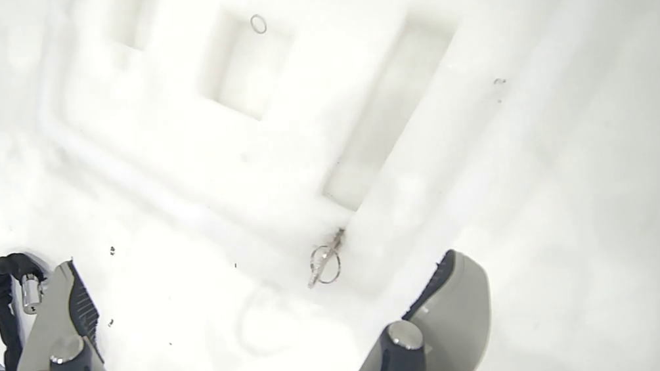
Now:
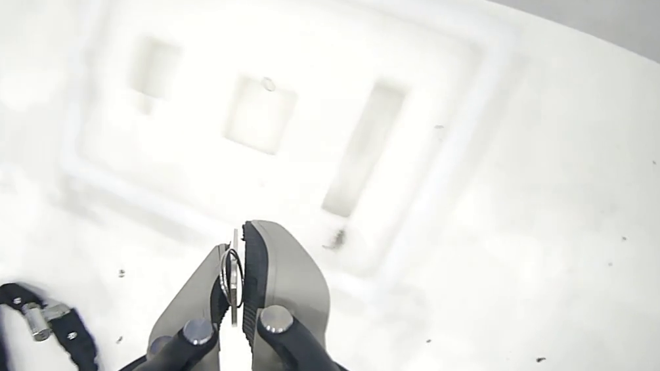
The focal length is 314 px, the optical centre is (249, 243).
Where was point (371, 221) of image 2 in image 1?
[388, 216]
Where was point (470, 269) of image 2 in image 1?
[535, 298]
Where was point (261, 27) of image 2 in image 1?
out of view
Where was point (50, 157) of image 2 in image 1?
[50, 125]
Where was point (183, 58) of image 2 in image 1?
out of view
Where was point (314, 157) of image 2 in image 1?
[315, 123]
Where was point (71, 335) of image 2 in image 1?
hidden
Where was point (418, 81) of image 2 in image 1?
[470, 8]
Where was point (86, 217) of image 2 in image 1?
[80, 189]
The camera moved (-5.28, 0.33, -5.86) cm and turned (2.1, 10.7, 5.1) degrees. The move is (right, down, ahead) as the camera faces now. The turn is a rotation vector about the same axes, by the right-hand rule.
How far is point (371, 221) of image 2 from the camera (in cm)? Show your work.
In image 1: (388, 216)
Lens distortion: small
Without the rotation = (388, 216) rotated by (-2.1, -10.7, -5.1) degrees = (320, 220)
Shift in x = 320 - 371 = -51 px
Pixels from centre = 320 - 249 = 71 px
Depth = (focal length * move right - pixels from centre * move ahead) / shift = (314 * (-5.28) - 71 * (-5.86)) / (-51) = (-1657.92 - (-416.06)) / (-51) = -1241.86 / (-51) = 24.4 cm
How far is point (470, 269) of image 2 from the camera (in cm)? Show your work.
In image 1: (535, 298)
Lens distortion: too large to triangulate
Estimated depth ~ 25.4 cm
